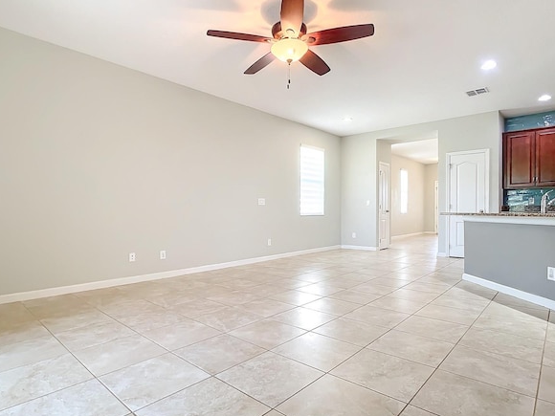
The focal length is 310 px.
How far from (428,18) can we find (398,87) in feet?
5.90

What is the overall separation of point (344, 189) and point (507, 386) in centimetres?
672

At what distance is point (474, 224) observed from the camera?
4.33 meters

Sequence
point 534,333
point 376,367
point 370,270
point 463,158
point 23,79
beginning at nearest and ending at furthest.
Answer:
point 376,367, point 534,333, point 23,79, point 370,270, point 463,158

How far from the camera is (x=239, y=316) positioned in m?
2.89

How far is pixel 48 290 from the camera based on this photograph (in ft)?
11.5

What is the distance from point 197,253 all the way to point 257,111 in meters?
2.96

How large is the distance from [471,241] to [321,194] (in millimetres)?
3730

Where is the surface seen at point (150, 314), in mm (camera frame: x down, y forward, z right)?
(1016, 2931, -1213)

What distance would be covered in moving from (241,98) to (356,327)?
14.0ft

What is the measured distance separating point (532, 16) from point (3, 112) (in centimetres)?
550

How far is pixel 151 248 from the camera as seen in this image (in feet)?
14.5

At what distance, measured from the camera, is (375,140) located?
304 inches

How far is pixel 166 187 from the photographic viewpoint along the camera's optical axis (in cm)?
461

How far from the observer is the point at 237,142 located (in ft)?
18.6

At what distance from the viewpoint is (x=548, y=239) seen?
10.5 ft

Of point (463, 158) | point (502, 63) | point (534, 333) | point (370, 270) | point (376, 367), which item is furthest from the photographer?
point (463, 158)

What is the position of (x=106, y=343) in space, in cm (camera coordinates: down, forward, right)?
(101, 226, -127)

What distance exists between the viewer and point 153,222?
14.6 feet

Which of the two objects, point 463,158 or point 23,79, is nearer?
point 23,79

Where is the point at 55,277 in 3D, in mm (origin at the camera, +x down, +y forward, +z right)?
(818, 3560, -2601)

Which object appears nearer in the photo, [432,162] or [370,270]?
[370,270]

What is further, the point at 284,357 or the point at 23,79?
the point at 23,79
